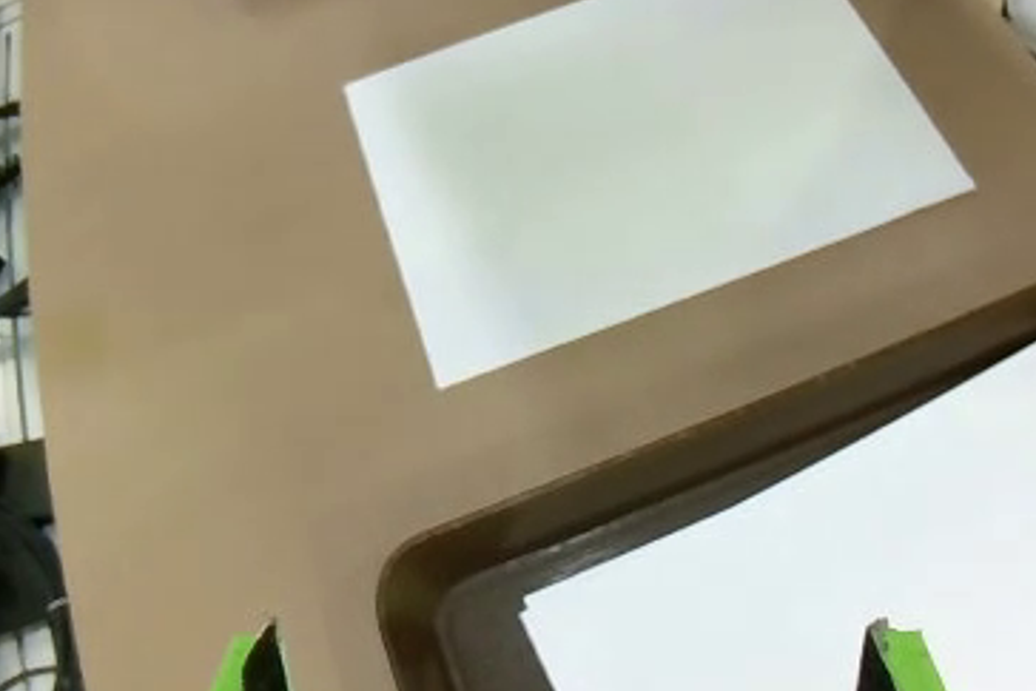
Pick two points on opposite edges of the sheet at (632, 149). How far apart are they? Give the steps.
Real size ≈ 29.5 cm
Edges: (392, 237), (887, 57)
Apparent size = sqrt((887 - 392)^2 + (237 - 57)^2) = 527 px
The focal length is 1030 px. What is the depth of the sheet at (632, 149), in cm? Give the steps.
Distance = focal length * real size / apparent size = 1030 * 29.5 / 527 = 57.7 cm
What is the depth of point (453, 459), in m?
0.48
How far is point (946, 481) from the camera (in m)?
0.44
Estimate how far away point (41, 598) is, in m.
0.61
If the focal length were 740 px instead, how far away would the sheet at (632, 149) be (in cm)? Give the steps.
Distance = focal length * real size / apparent size = 740 * 29.5 / 527 = 41.4 cm
